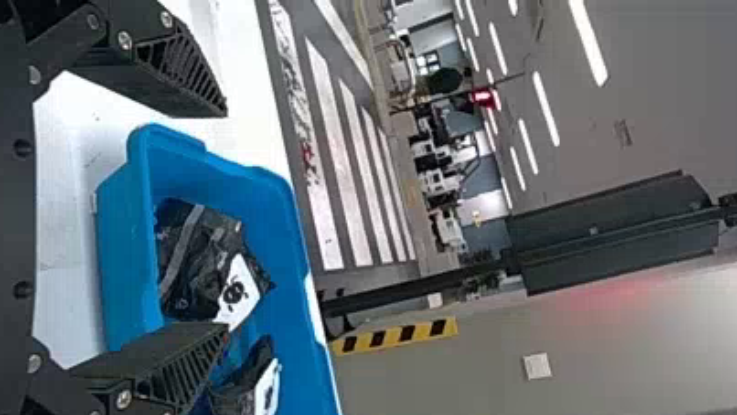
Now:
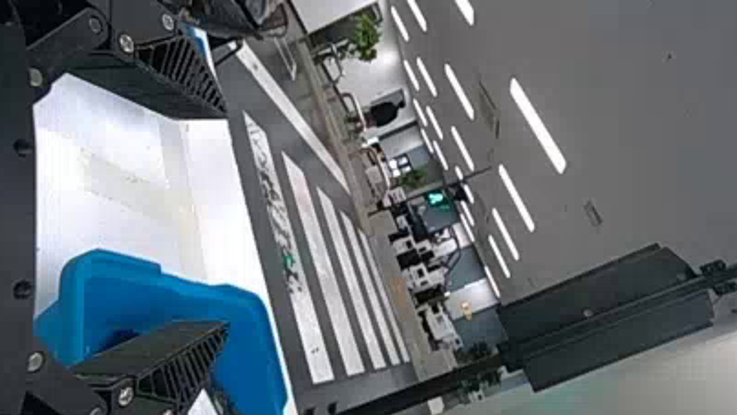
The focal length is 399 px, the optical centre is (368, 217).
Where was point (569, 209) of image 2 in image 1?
[600, 126]
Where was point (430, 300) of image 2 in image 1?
[442, 205]
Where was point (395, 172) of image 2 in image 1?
[423, 70]
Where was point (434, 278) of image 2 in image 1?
[449, 184]
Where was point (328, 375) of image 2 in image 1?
[338, 264]
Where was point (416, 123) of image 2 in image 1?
[451, 16]
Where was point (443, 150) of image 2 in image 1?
[477, 50]
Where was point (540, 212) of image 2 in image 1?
[567, 127]
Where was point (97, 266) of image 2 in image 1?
[156, 137]
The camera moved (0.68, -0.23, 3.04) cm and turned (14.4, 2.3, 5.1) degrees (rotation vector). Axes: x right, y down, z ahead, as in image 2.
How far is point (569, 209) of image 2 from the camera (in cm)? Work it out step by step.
Same point in image 1: (600, 126)
Lens distortion: small
Without the rotation = (600, 126) rotated by (-14.4, -2.3, -5.1) degrees = (568, 210)
Shift in x = 568 − 569 = -1 px, too small to triangulate
Estimated depth ≈ 465.7 cm
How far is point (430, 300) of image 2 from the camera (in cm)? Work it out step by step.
Same point in image 1: (442, 205)
Lens distortion: small
Without the rotation = (442, 205) rotated by (-14.4, -2.3, -5.1) degrees = (430, 300)
Shift in x = 430 − 430 = 0 px, too small to triangulate
Estimated depth ≈ 876.4 cm
